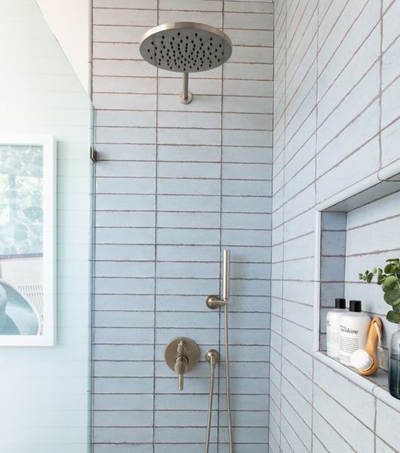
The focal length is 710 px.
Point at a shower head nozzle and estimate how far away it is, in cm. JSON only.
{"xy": [185, 48], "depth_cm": 237.0}
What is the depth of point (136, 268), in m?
2.919
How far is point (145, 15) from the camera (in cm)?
294.0
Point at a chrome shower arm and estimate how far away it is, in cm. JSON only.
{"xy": [186, 90], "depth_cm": 281.2}
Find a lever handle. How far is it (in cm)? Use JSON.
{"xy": [180, 369], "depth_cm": 278.9}
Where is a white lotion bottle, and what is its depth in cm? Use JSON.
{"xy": [352, 331], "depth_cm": 199.1}
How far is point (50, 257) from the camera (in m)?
2.380
